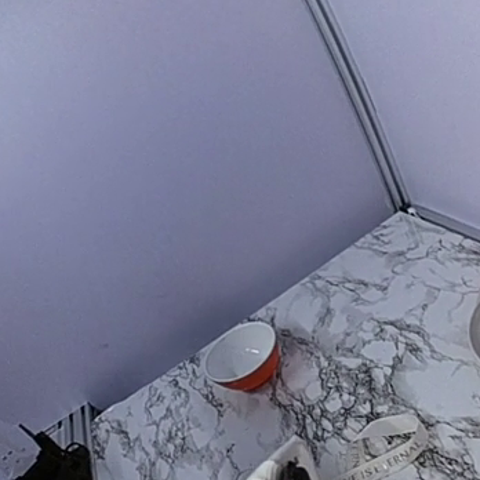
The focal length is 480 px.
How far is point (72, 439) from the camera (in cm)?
76.0
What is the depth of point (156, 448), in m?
0.654
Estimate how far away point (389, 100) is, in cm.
78.6
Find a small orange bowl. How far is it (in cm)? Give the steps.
Position in the image: (239, 356)
Edge pixels: (211, 380), (274, 338)
Apparent size = sqrt((274 - 211)^2 + (380 - 338)^2) = 76 px
Actual size ≈ 11.0 cm
Distance = focal length * actual size / apparent size = 480 * 11.0 / 76 = 69.5 cm
